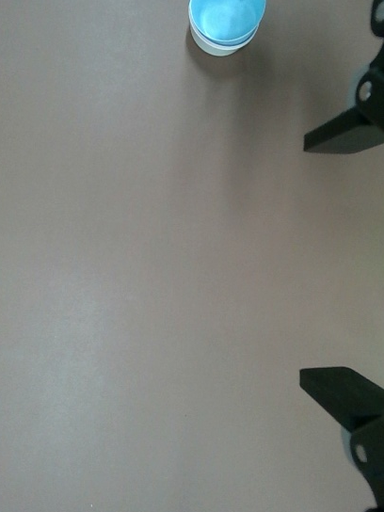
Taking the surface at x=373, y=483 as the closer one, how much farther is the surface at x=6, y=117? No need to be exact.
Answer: Roughly 46 centimeters.
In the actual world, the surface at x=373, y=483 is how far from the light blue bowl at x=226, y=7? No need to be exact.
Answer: Roughly 68 centimeters.
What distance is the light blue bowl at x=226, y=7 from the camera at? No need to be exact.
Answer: Roughly 59 centimeters.
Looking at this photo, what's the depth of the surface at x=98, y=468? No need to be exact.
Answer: Roughly 62 centimeters.
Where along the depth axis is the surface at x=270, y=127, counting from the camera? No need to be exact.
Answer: Roughly 65 centimeters.
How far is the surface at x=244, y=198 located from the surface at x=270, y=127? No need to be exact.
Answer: Roughly 14 centimeters.
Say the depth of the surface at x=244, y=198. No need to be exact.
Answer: Roughly 64 centimeters.
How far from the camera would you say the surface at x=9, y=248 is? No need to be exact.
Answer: Roughly 58 centimeters.
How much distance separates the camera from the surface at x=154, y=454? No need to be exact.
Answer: Roughly 63 centimeters.
